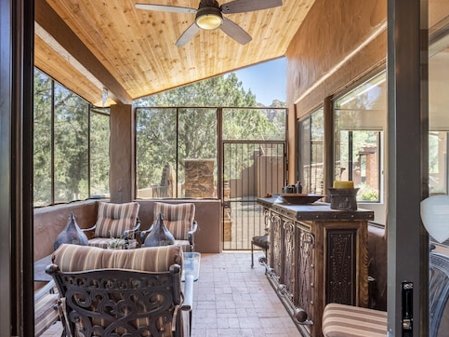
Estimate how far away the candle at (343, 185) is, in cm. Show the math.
Opposite edges: (333, 184), (354, 184)
Actual span: about 17.5 cm
Apparent span = 354 - 333 = 21 px
Focal length: about 290 px
Depth = focal length * actual span / apparent span = 290 * 17.5 / 21 = 241.7 cm
